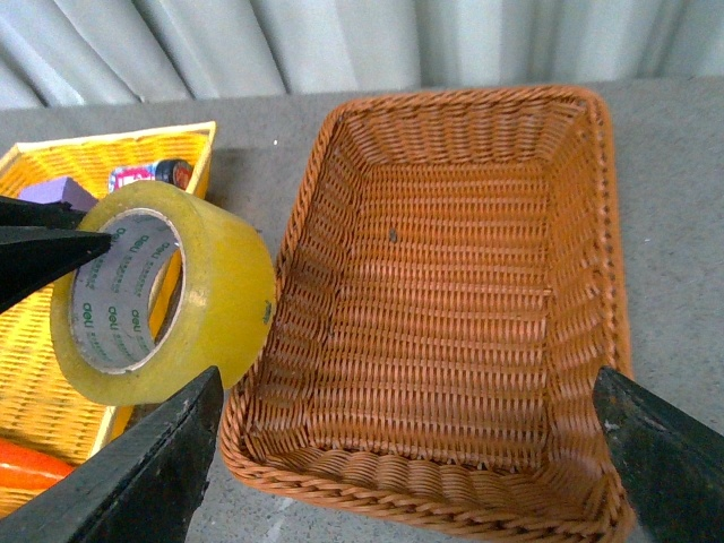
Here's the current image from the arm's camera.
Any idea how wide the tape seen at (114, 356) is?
My estimate is 10.7 cm.
